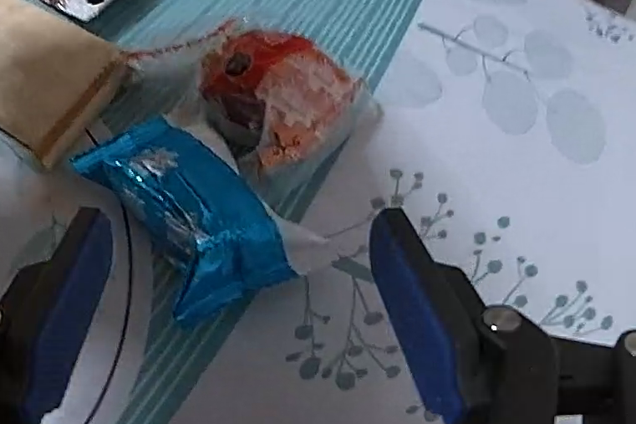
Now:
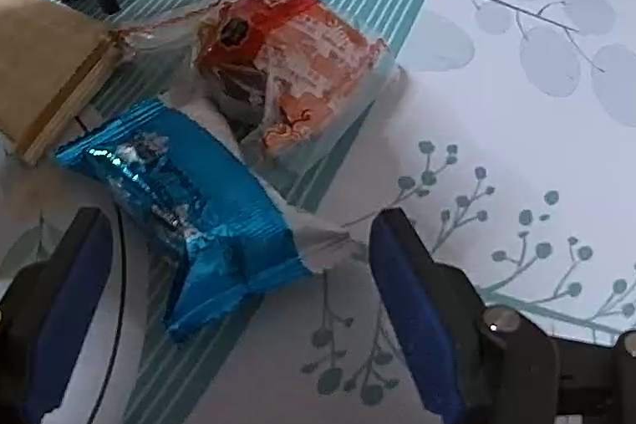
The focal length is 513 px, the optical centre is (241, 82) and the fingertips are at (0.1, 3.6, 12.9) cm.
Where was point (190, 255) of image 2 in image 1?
[199, 255]
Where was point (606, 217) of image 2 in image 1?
[553, 241]
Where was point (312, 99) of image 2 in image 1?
[302, 127]
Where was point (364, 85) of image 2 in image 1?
[345, 117]
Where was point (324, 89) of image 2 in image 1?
[312, 119]
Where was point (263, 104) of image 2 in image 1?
[260, 130]
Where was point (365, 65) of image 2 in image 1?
[348, 99]
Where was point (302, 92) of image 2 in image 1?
[294, 121]
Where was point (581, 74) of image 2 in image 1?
[537, 114]
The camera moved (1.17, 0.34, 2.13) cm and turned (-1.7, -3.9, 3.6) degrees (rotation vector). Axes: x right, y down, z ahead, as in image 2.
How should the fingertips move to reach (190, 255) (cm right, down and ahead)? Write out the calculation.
Match in image 1: (199, 255)
Lens distortion: small
Without the rotation = (199, 255) rotated by (1.7, 3.9, -3.6) degrees = (245, 239)
Disparity in x = 245 - 190 = 55 px
Pixels from centre = 245 - 241 = 4 px
Depth = (focal length × move right - pixels from centre × move ahead) / disparity = (513 × 1.17 - 4 × 2.13) / 55 = (600.21 - 8.52) / 55 = 591.69 / 55 = 10.8 cm
Right of the camera ≈ -1.1 cm
Down from the camera ≈ 3.8 cm
Offset = (right, down, depth) - fingertips = (-1.1, 3.8, 10.8) - (0.1, 3.6, 12.9) = (-1.2, 0.2, -2.1) cm
Would closing now pinch that exact spot? yes
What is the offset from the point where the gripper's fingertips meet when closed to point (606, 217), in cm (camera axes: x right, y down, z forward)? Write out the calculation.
Match in image 1: (553, 241)
Lens distortion: too large to triangulate
Depth by eye ≈ 12.7 cm
Right of the camera ≈ 11.5 cm
Down from the camera ≈ 4.2 cm
Offset = (right, down, depth) - fingertips = (11.5, 4.2, 12.7) - (0.1, 3.6, 12.9) = (11.4, 0.6, -0.2) cm
Would closing now pinch that exact spot? no
